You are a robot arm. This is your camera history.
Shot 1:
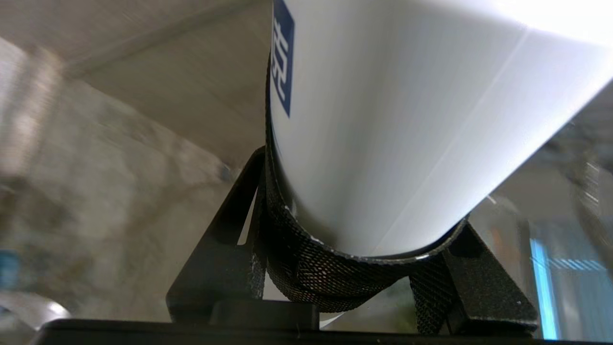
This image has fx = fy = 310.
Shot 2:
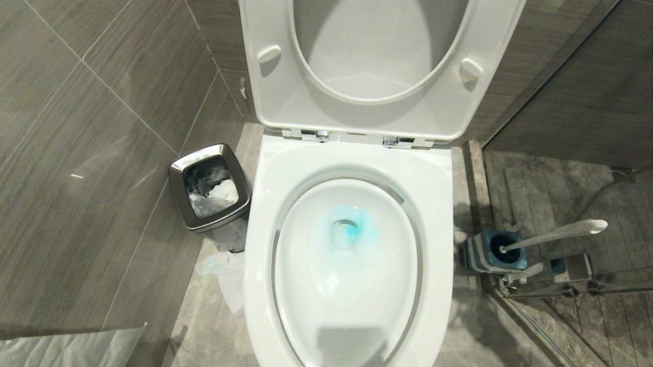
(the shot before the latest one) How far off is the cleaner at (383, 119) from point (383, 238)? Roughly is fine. 3 centimetres.
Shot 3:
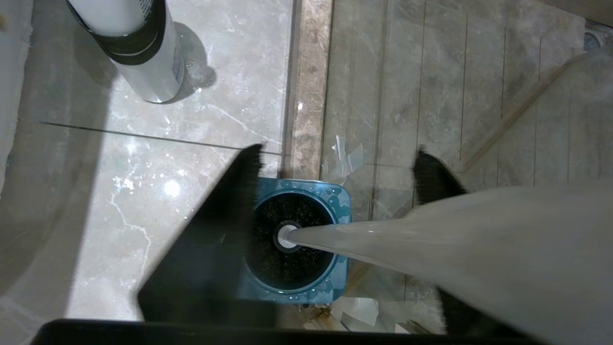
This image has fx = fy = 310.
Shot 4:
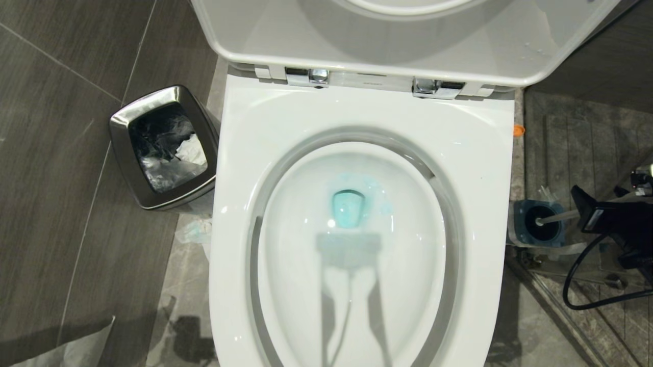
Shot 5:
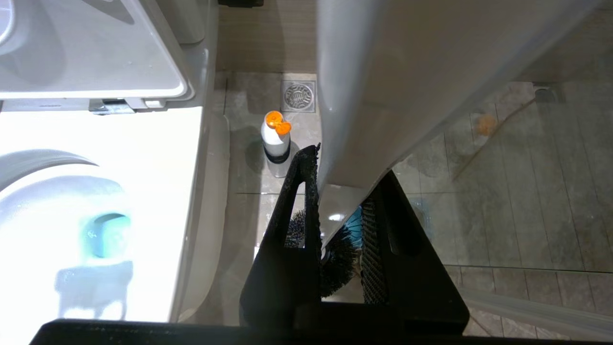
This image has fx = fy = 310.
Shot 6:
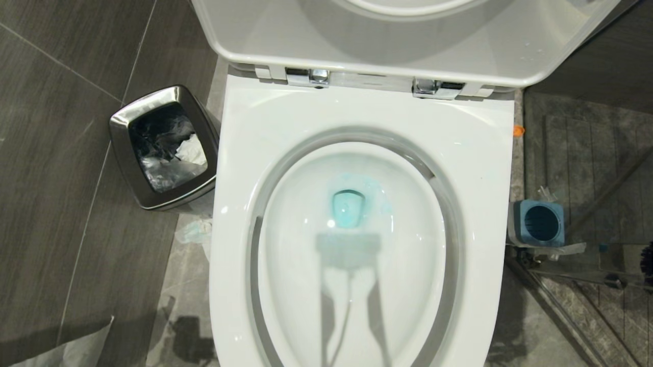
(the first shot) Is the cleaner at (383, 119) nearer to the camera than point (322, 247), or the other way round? The cleaner at (383, 119).
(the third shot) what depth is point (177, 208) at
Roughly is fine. 40 centimetres.
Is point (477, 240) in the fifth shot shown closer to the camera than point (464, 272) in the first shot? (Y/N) N.
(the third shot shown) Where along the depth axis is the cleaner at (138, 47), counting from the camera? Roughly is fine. 25 centimetres.
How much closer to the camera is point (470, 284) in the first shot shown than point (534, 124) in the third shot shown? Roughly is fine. 49 centimetres.
